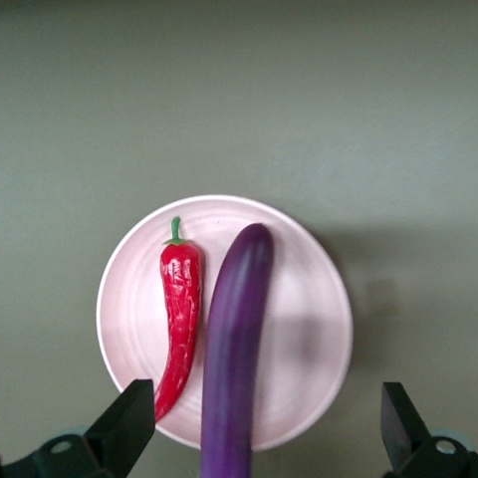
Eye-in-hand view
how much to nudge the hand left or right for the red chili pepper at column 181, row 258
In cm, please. 7 cm to the left
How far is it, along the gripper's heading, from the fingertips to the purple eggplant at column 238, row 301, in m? 0.10 m
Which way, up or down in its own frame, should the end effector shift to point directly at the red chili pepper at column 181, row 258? Up
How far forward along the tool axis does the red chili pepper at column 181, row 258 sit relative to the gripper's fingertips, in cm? 13 cm
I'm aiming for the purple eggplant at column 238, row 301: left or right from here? Left
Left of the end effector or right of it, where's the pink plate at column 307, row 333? Right
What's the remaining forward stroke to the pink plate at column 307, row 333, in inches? 5 in
